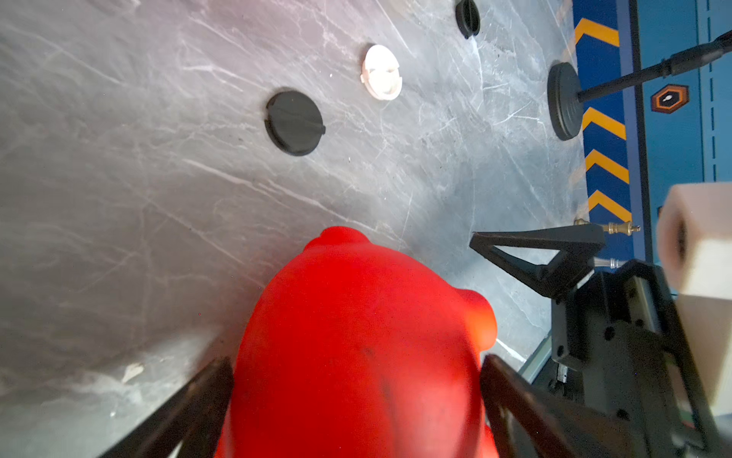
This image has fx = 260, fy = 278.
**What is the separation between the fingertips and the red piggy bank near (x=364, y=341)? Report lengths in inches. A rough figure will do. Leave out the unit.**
1

